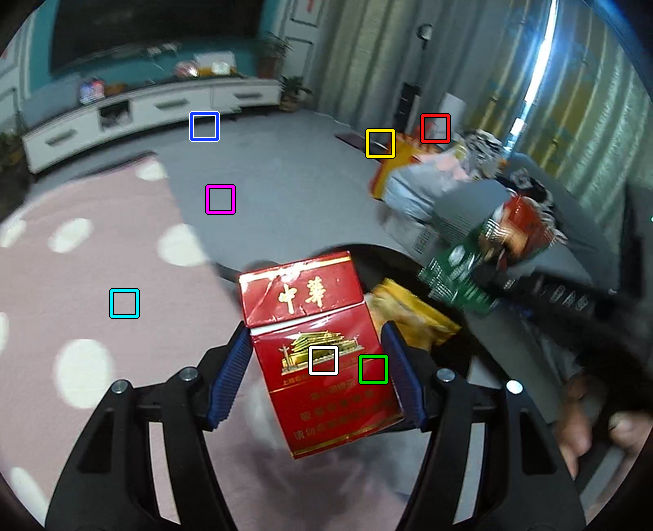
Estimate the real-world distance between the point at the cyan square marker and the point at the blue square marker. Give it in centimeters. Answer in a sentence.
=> The distance is about 183.0 centimetres.
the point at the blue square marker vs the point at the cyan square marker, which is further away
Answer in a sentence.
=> The point at the blue square marker is the farther one.
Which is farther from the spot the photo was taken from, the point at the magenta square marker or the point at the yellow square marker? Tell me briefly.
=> The point at the yellow square marker, I'd say.
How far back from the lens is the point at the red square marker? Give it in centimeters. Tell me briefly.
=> 131.8 centimetres or so.
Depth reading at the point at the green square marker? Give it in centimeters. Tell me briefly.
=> Depth: 10.3 centimetres.
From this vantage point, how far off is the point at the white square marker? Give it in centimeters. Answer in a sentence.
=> I'd estimate 10.2 centimetres.
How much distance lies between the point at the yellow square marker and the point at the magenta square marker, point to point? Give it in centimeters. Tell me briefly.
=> ~157.8 centimetres
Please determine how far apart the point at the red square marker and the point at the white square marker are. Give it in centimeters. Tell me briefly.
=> Estimated: 169.4 centimetres.
